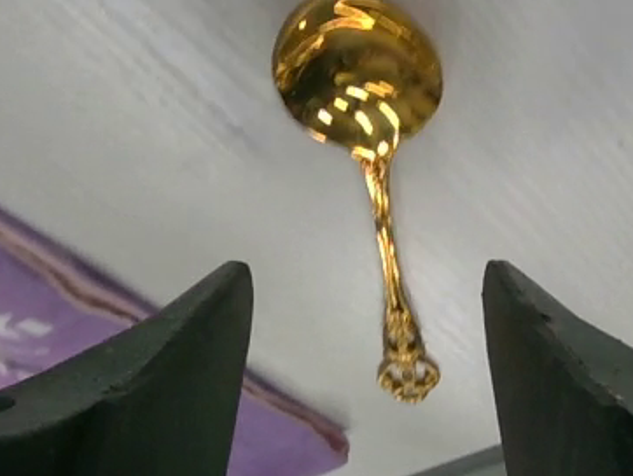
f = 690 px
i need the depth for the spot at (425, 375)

Roughly 232 mm.

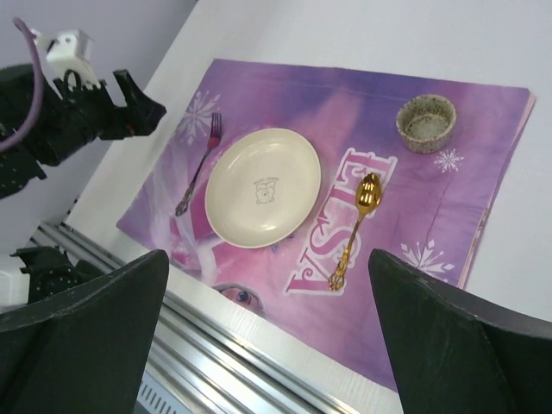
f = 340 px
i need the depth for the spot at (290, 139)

Roughly 533 mm.

